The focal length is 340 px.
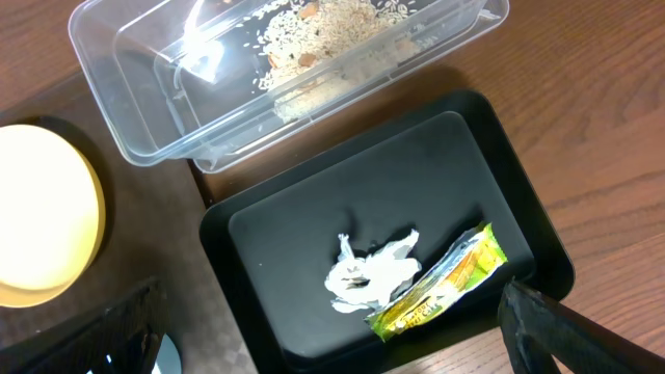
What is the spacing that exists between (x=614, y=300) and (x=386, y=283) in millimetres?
198

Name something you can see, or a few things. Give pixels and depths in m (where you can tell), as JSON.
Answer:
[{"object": "black tray", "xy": [436, 167], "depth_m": 0.309}, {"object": "clear tub", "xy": [115, 95]}]

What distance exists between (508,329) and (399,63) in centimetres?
26.6

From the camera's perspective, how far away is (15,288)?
14.26 inches

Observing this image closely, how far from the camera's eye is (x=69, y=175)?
355 mm

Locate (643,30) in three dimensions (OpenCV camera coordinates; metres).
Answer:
(0.271, -0.134, 0.289)

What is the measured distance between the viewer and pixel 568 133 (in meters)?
0.29

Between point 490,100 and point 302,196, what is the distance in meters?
0.19

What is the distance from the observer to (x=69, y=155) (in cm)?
34.8

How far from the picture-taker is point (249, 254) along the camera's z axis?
0.33m

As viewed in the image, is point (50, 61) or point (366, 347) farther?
point (50, 61)

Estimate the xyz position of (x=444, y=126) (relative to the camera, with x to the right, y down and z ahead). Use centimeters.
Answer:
(10.5, -5.5, 30.9)

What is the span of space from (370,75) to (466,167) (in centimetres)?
12.1

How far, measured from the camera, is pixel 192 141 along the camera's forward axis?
0.796 feet

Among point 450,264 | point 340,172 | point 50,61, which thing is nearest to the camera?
point 450,264

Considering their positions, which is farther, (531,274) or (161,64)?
(161,64)

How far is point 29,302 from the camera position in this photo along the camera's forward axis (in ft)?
1.14

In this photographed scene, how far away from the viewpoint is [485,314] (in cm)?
29.2
